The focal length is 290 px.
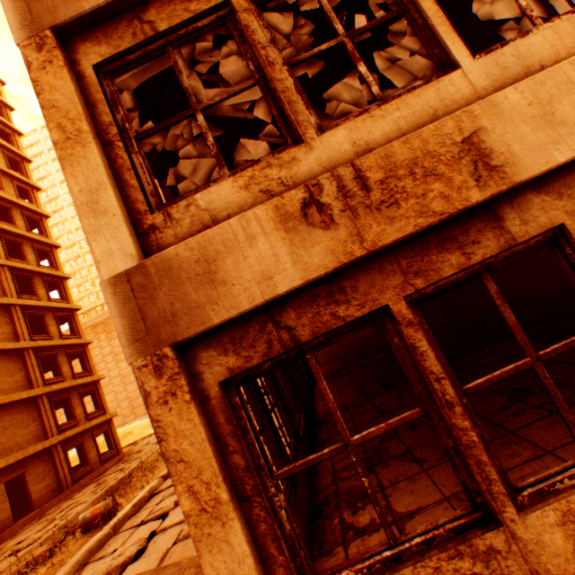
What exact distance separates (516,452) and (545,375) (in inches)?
64.4

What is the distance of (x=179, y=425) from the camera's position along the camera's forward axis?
199 centimetres

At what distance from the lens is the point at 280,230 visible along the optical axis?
211 cm

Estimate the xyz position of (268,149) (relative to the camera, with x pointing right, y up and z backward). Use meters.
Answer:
(-0.39, 2.78, -5.80)

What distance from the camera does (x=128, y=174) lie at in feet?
7.92

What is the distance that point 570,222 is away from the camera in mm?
2066

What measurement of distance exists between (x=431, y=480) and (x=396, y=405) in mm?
2523

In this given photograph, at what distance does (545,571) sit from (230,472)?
2085 millimetres

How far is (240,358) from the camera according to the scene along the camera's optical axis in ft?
6.99

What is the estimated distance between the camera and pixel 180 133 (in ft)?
14.8

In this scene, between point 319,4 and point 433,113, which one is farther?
point 319,4

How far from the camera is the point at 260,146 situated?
222 inches

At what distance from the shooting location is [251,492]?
2.00m

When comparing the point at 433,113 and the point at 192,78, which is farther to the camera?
the point at 192,78

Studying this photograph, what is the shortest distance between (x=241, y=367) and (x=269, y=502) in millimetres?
950

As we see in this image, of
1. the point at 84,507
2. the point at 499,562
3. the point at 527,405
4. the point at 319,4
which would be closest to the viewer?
the point at 499,562

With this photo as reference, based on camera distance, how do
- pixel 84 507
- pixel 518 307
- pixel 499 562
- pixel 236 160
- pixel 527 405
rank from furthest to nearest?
1. pixel 84 507
2. pixel 518 307
3. pixel 236 160
4. pixel 527 405
5. pixel 499 562

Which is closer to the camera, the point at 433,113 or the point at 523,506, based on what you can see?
the point at 523,506

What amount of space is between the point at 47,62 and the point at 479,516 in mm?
4866

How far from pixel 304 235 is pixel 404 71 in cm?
537

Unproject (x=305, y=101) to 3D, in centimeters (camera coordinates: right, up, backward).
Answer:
(15, 157, -243)

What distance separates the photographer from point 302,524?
3064 mm

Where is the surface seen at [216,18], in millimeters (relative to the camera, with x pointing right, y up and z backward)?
(-642, 2448, -2615)
